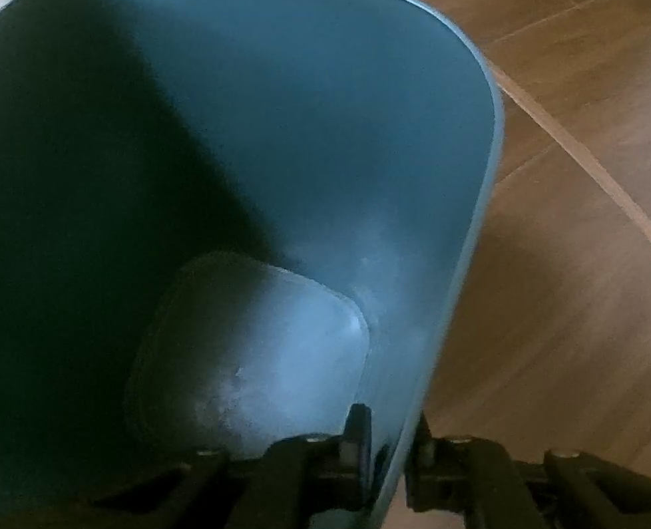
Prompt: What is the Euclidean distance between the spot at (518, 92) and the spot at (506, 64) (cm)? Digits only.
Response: 4.3

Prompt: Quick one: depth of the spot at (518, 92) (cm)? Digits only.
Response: 51.1

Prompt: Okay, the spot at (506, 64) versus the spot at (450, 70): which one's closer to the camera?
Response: spot at (450, 70)

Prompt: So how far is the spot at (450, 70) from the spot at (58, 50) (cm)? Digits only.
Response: 16.5

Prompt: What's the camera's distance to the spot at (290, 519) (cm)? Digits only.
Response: 7.0

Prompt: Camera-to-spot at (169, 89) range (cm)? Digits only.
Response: 23.0

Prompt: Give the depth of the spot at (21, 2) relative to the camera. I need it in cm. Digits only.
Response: 16.5

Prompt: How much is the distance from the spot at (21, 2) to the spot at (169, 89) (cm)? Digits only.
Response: 8.8

